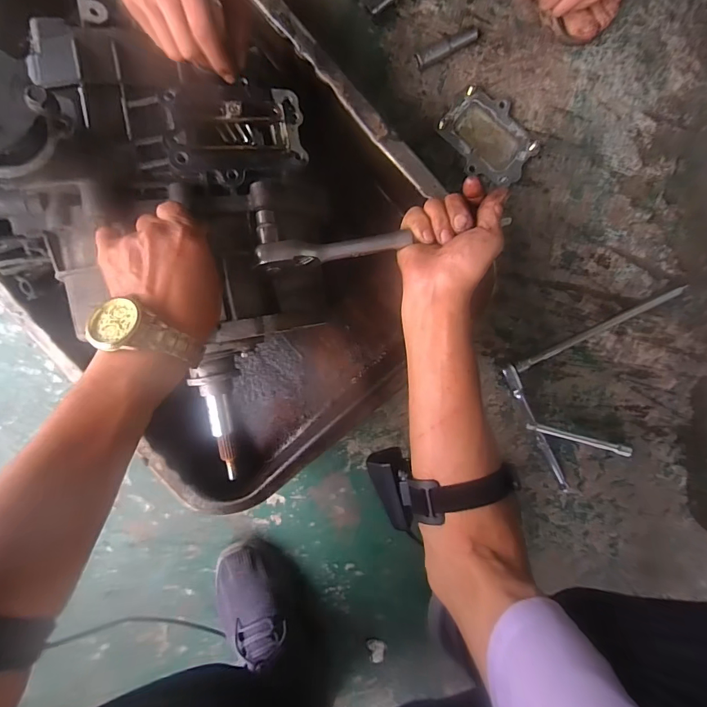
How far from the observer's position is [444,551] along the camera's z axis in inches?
12.81

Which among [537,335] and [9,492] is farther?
[537,335]

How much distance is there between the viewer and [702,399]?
53.2cm

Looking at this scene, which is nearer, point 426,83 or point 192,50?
point 192,50

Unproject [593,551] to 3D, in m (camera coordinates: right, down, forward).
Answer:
(0.334, 0.274, 0.569)

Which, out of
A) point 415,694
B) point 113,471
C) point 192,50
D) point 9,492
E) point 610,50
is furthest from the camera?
point 415,694

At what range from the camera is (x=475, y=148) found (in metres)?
0.499

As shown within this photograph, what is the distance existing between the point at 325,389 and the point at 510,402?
252mm

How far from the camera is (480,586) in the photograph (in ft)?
0.972

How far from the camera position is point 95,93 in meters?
0.339

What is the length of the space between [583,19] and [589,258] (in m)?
0.283

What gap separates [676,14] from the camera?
47.2cm

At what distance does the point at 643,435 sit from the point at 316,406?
0.447 meters

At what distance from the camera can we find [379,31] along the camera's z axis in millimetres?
491

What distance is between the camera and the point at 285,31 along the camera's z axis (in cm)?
40.2

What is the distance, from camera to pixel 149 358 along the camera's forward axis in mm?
282

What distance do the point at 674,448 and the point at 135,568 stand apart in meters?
0.765

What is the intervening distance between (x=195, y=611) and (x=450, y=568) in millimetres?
444

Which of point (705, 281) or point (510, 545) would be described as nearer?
point (510, 545)

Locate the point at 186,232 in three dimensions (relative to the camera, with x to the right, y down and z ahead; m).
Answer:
(-0.122, -0.089, 0.295)

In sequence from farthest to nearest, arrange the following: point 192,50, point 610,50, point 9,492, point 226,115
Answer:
point 610,50 > point 226,115 > point 192,50 > point 9,492

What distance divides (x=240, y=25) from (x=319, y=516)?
55.4cm

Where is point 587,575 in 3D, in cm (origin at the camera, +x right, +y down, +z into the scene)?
(32.5, 30.5, 56.9)
